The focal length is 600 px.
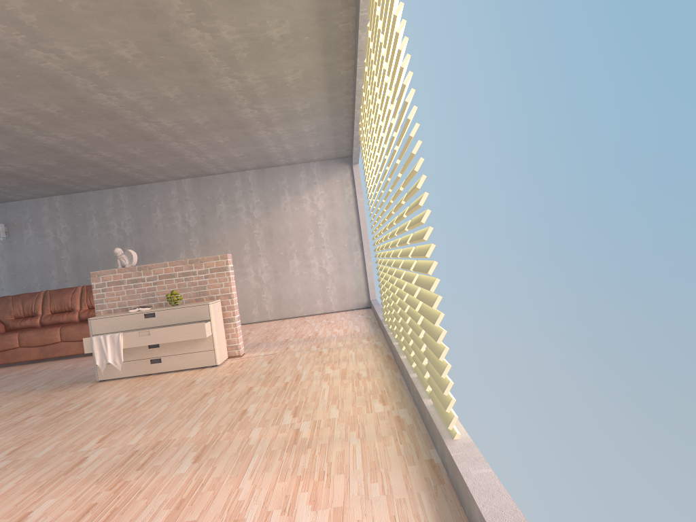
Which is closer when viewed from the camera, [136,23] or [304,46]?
[136,23]

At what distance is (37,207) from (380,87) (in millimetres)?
8410

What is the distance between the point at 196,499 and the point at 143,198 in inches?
321

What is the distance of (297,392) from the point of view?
4.08m

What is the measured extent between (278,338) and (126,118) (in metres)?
3.02

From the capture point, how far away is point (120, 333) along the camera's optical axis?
5.45m

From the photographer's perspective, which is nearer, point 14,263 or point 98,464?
point 98,464

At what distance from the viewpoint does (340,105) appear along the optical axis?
6368mm

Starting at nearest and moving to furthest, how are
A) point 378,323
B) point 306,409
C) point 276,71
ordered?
point 306,409 < point 276,71 < point 378,323

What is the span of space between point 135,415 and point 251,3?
9.03 ft

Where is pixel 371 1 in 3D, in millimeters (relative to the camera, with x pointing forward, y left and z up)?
(3156, -123, 1358)

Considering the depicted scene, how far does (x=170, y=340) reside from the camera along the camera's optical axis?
5.46 m

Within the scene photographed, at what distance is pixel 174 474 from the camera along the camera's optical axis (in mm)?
2700

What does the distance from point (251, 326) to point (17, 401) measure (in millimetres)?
4308

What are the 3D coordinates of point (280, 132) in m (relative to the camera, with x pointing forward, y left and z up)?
(7.32, 0.82, 1.56)

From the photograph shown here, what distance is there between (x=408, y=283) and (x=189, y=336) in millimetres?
2809

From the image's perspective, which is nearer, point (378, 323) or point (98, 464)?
point (98, 464)

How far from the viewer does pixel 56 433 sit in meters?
3.79

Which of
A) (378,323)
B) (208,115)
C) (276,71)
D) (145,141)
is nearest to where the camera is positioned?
(276,71)

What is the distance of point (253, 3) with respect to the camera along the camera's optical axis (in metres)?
3.68

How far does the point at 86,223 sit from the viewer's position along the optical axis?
9.78m

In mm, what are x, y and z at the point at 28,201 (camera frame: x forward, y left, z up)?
(9775, 5175, 964)

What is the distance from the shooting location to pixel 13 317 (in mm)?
8758
